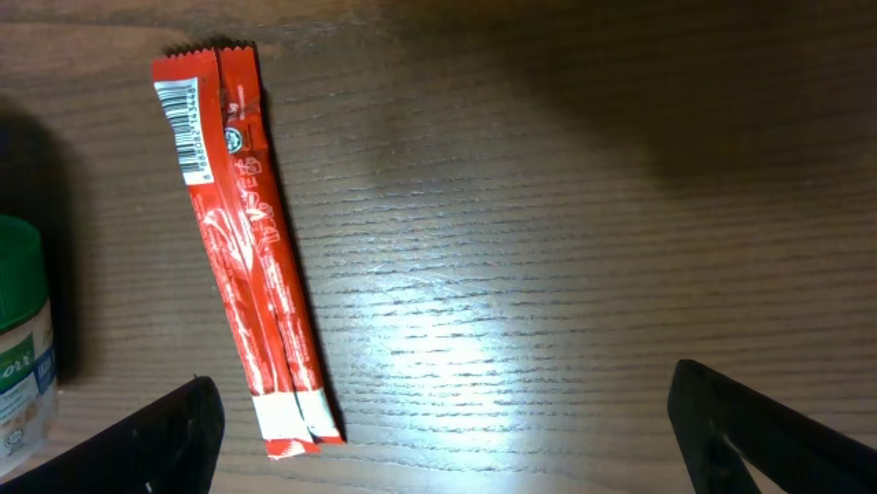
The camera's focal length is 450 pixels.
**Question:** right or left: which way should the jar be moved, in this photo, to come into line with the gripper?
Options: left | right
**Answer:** right

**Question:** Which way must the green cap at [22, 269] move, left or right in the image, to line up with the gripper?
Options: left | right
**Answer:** right

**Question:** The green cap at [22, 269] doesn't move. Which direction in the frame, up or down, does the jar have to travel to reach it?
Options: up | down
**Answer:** up

